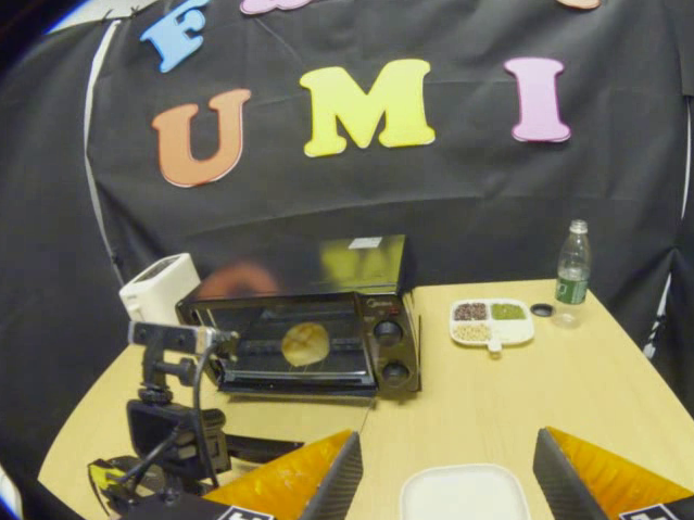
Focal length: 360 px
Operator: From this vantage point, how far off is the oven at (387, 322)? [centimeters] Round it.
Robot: 41
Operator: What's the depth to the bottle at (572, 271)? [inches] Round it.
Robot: 19
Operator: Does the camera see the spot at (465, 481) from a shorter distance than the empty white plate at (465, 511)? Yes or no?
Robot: No
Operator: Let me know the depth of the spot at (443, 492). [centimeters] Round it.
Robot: 28
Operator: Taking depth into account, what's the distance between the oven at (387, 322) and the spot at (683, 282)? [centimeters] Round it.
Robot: 93
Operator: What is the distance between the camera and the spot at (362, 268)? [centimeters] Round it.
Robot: 48
